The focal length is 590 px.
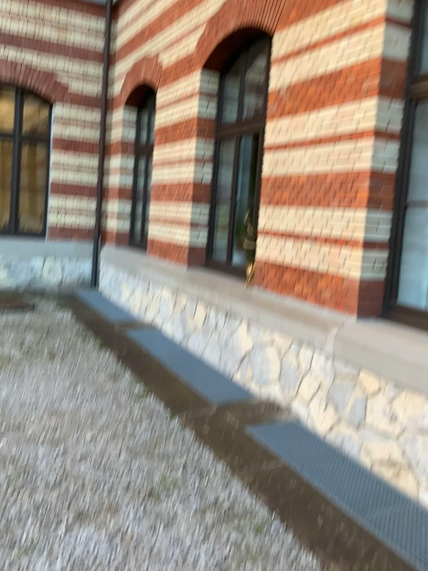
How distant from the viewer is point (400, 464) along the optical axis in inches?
144

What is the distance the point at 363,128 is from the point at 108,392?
2.84 meters

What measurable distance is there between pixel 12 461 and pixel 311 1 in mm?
4069

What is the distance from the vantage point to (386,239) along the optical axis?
4.13 metres

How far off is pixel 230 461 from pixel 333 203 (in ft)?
6.74

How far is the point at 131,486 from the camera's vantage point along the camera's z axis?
3350 millimetres

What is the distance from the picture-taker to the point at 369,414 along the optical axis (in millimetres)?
3936

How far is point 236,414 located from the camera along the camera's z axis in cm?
444

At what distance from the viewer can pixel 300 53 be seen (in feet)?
15.8

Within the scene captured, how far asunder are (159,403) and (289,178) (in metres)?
2.13

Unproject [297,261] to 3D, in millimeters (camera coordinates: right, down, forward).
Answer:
(695, -197, 4851)

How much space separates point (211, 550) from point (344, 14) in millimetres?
3797

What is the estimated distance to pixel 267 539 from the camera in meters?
2.94

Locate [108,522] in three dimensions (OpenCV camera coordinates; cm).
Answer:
(-52, 117, 298)

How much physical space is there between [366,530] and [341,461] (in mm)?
769

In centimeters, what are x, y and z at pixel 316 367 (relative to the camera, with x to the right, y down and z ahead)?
(79, 62, 450)

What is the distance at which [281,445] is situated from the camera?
3.94m

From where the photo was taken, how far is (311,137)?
4682 millimetres
